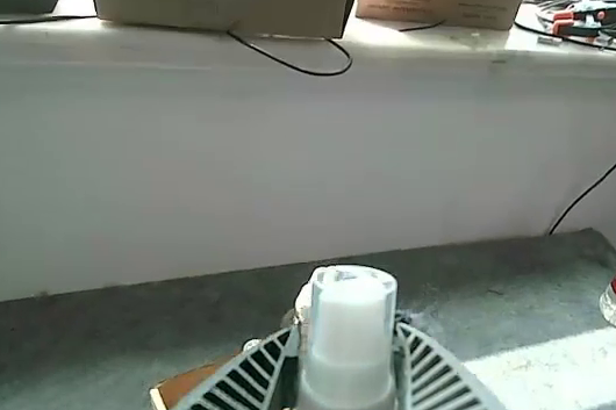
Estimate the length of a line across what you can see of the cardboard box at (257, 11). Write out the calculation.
Real size ~ 18.3 cm
Edges: (97, 11), (350, 11)
Size in the image = 350 - 97 = 253 px
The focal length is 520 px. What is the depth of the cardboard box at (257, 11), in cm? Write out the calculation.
Distance from the camera = focal length * real size / size in the image = 520 * 18.3 / 253 = 37.6 cm
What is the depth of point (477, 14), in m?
0.522
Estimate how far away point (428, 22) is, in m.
0.513
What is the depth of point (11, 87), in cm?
38.8
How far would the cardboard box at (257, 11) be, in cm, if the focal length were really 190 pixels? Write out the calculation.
Distance from the camera = focal length * real size / size in the image = 190 * 18.3 / 253 = 13.7 cm
